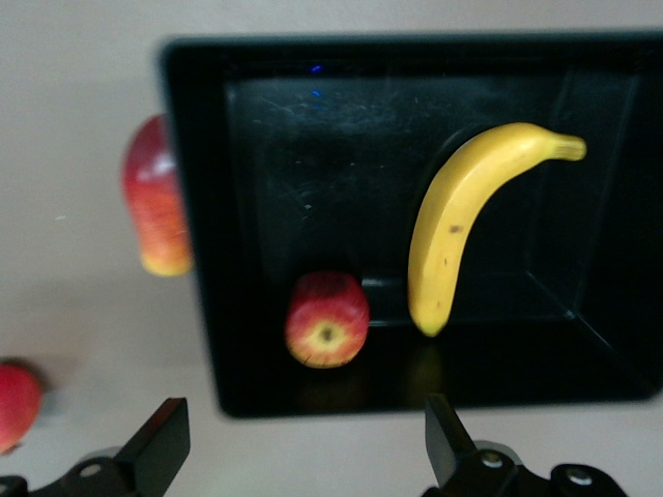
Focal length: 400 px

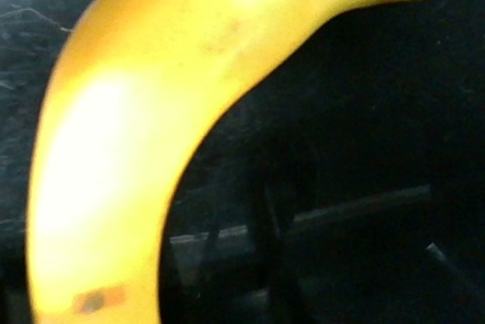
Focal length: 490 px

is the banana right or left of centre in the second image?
left
